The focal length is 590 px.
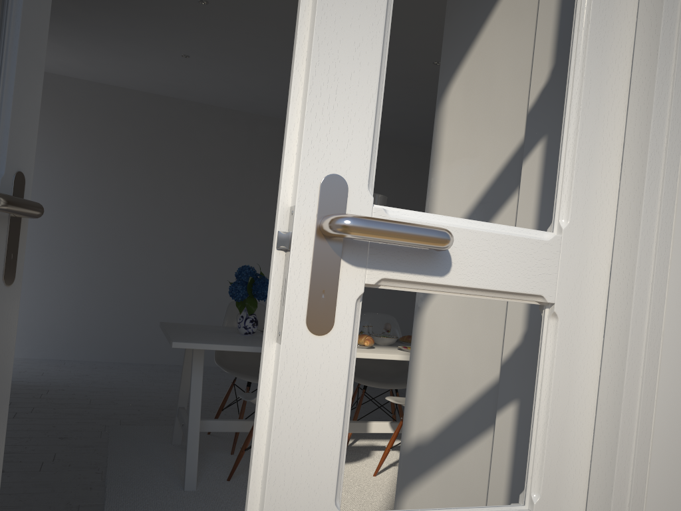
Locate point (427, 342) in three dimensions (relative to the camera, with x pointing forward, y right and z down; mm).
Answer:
(1723, 256, 188)

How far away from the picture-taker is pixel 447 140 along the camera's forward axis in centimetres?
173

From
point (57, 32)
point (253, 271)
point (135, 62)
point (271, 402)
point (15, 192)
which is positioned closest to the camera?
point (271, 402)

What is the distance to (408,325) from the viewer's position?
6647 mm

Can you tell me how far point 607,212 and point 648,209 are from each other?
6 centimetres

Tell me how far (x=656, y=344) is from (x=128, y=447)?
280 cm

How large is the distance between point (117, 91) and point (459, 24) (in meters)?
4.59

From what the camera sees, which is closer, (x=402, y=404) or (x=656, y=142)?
(x=656, y=142)

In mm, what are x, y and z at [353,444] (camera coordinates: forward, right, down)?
(3583, 79, 1010)

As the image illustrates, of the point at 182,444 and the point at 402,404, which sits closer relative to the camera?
the point at 402,404

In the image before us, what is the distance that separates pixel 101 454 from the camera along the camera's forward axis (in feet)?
9.72

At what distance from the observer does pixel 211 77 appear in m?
4.95

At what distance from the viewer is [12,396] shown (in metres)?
3.92

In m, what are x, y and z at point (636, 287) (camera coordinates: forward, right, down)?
(0.92, 0.46, 0.01)

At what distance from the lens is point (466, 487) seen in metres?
1.47

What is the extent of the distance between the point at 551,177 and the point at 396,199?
5.36 metres

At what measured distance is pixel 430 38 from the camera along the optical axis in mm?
3733

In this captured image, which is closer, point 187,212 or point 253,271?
point 253,271

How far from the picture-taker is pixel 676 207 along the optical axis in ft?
3.10

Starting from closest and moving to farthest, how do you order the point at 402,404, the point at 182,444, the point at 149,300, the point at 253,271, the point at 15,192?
the point at 15,192 → the point at 402,404 → the point at 253,271 → the point at 182,444 → the point at 149,300

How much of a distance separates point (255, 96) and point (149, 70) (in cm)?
92

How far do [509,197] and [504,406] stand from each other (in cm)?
50

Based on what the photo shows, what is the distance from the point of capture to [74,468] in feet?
8.97
